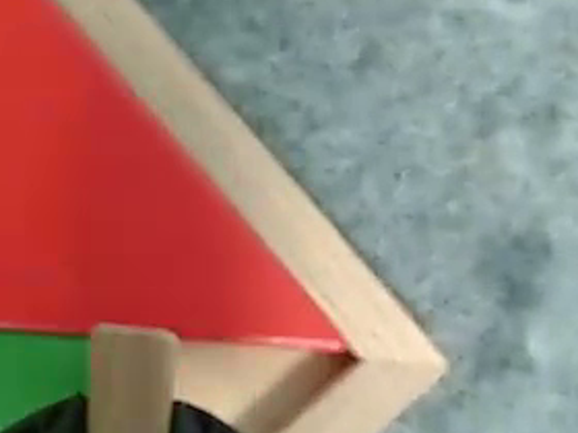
In this image, the depth of the spot at (x=114, y=91) is roughly 14 centimeters.
The distance from the camera to the spot at (x=376, y=324) is 14 centimeters.
The depth of the spot at (x=517, y=29) is 16 centimeters.
The distance of the red triangle at (x=36, y=192) from the spot at (x=560, y=293) is about 8 centimeters.
